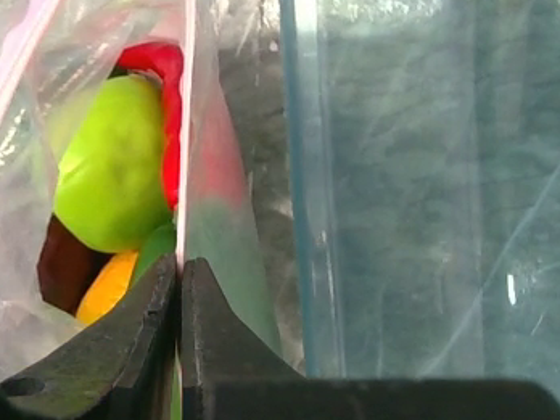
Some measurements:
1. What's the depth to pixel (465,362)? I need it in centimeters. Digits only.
28.7
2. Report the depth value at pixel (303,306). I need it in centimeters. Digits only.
32.8
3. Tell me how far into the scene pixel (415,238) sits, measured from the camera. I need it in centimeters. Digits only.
29.0
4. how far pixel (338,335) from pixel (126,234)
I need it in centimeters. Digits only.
11.8
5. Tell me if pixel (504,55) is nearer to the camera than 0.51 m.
yes
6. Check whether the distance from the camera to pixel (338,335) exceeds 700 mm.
no
